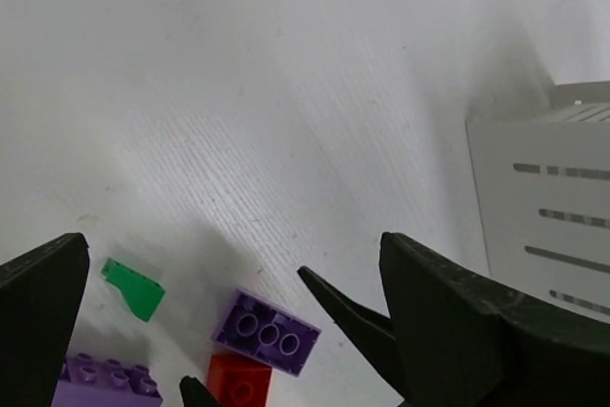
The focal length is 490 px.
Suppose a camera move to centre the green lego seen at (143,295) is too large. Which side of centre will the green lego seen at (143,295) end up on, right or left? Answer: Right
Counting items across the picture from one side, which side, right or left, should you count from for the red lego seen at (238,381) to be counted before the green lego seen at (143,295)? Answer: Right
